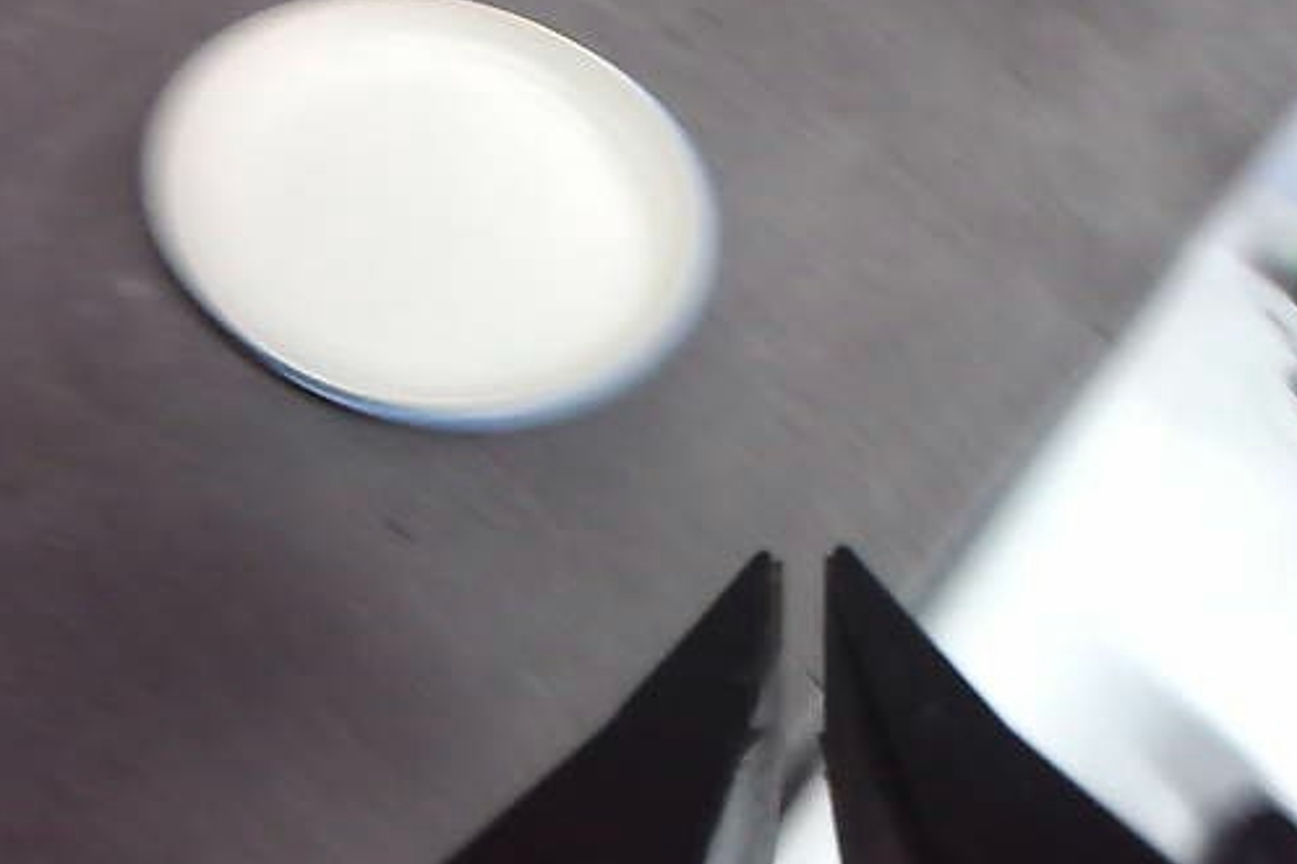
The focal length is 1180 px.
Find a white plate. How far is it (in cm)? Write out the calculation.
Location: (434, 210)
Edges: (151, 117), (701, 300)
Size in pixels = sqrt((701 - 151)^2 + (300 - 117)^2) = 580 px
Actual size: about 23.6 cm
Distance = focal length * actual size / size in pixels = 1180 * 23.6 / 580 = 48.0 cm
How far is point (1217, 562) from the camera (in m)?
0.497
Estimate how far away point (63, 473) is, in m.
0.404
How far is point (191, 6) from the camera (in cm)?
52.4
